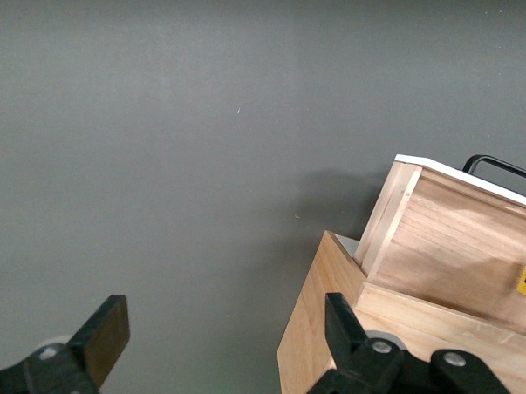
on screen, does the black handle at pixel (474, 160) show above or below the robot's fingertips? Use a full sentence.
In the photo, the black handle at pixel (474, 160) is above the robot's fingertips.
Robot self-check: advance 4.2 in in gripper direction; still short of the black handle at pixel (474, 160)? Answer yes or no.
Yes.
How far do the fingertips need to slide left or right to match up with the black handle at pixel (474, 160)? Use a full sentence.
Seen from the wrist camera, the black handle at pixel (474, 160) is offset from the fingertips by 0.291 m right.
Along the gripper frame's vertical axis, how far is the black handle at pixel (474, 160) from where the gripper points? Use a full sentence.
The up/down offset of the black handle at pixel (474, 160) from the tool axis, in gripper coordinates, is 0.074 m up.
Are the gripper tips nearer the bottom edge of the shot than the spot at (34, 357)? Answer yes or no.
No.
